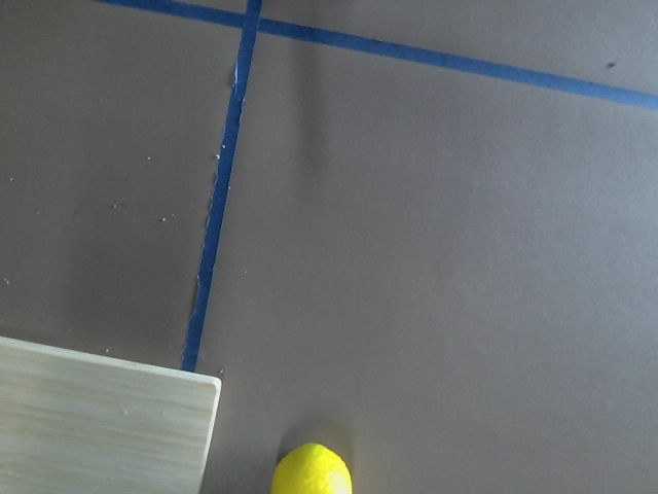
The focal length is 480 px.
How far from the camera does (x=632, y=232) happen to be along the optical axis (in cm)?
34.6

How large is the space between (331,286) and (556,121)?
202 mm

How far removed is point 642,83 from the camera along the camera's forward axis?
348mm

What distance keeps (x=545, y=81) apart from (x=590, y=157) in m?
0.06

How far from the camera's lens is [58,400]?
30.8 centimetres

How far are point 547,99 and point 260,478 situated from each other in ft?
1.10

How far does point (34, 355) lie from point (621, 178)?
423 mm

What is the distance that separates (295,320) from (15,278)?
191mm

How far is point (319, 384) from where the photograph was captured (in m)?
0.33

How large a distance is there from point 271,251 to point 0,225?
0.18 m

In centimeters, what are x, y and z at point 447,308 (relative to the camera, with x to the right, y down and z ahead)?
(8.3, 4.4, 33.7)

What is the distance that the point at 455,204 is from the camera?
33.9cm

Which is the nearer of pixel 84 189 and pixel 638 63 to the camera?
pixel 84 189

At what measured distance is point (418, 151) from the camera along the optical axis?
33.8 cm

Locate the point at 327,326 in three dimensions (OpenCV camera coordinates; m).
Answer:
(-0.002, 0.057, 0.332)

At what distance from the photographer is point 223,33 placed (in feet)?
1.09

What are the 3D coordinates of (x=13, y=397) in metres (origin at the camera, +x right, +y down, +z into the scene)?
(-0.204, 0.098, 0.305)

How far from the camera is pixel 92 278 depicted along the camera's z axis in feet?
1.06

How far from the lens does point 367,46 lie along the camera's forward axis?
0.34m
